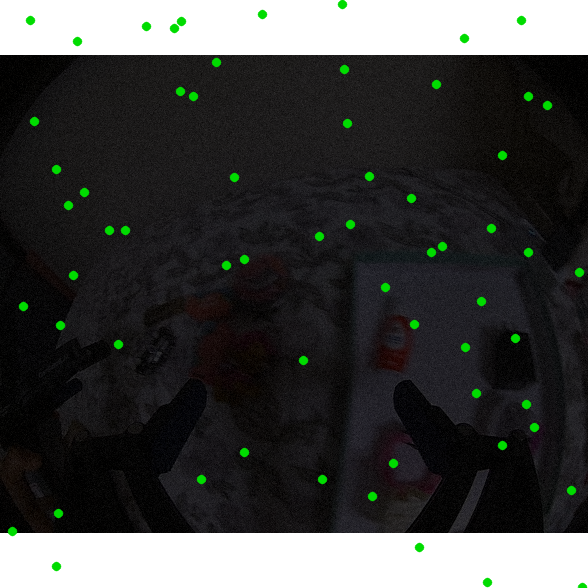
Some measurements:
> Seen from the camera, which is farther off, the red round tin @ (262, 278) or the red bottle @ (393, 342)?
The red round tin.
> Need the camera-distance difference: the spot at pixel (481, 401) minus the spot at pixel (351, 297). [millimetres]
-93 millimeters.
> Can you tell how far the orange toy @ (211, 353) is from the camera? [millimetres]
226 millimeters.
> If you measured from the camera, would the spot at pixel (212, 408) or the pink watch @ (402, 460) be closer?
The pink watch @ (402, 460).
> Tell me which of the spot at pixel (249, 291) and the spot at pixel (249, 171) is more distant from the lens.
The spot at pixel (249, 171).
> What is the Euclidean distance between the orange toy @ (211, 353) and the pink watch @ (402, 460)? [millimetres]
212 millimeters.
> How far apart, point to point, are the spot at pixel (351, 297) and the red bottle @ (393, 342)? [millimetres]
76 millimeters.
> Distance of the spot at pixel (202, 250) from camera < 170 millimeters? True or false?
False.
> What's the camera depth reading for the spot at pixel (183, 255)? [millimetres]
366 millimeters.
